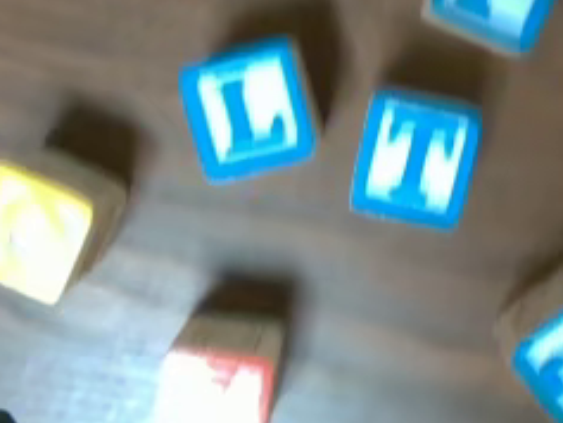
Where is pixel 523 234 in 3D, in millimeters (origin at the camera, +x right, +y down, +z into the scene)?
(76, 7, 233)

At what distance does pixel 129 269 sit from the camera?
0.25m

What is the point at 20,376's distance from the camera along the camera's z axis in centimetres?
26.2

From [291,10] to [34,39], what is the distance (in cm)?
7.6

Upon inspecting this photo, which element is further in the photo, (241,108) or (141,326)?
(141,326)

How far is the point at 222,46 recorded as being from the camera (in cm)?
23.1

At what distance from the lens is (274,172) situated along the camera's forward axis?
23.8cm

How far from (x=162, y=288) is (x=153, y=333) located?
0.050 feet

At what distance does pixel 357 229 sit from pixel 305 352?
4.4 cm

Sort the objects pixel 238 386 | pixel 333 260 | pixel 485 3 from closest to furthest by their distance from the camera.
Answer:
pixel 485 3
pixel 238 386
pixel 333 260

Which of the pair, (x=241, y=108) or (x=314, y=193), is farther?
(x=314, y=193)

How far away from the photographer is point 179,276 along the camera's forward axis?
24.9cm

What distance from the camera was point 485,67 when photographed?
0.733ft

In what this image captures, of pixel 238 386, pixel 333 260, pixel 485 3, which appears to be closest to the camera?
pixel 485 3

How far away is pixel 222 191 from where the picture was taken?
24.1 centimetres

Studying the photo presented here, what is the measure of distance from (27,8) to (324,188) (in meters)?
0.10

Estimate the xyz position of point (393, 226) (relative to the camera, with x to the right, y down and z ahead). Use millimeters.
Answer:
(35, 5, 238)

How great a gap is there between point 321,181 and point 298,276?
0.03 meters

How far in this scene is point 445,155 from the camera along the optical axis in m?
0.20

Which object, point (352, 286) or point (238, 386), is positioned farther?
point (352, 286)

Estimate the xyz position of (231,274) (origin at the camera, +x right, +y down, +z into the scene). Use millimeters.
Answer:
(-15, 19, 247)

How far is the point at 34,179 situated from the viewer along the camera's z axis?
0.706 ft

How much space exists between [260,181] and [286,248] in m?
0.02
